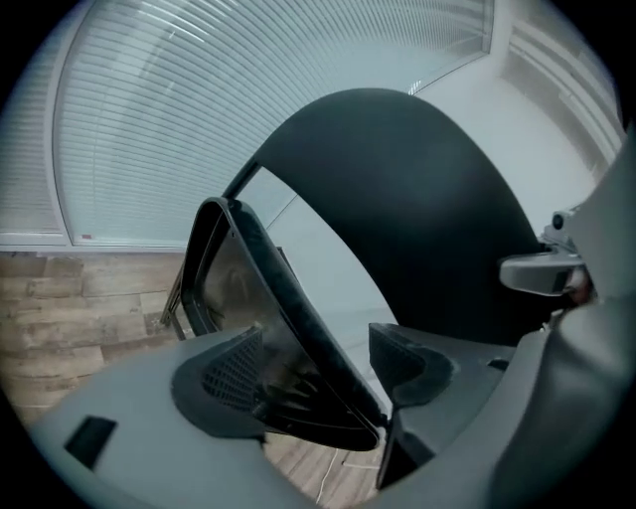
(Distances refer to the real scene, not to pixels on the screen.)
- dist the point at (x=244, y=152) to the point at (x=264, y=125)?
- The vector from the point at (x=244, y=152) to the point at (x=264, y=125) has a length of 13.4 centimetres.
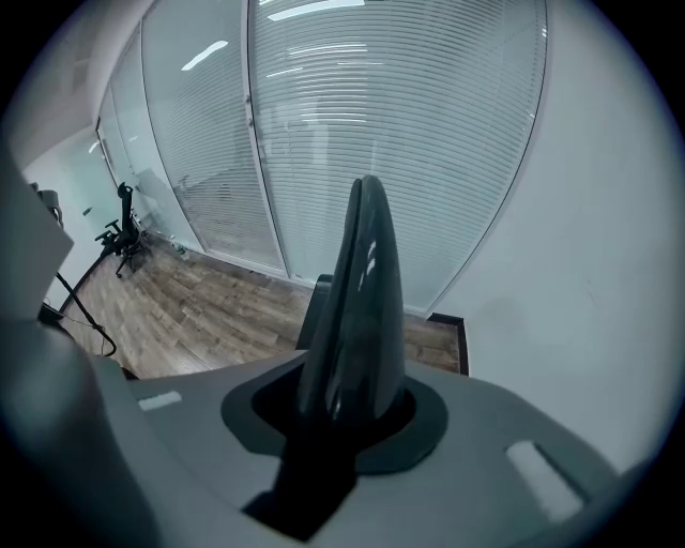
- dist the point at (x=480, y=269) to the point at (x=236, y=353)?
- The vector from the point at (x=480, y=269) to the point at (x=236, y=353) has a length of 159.4 centimetres.
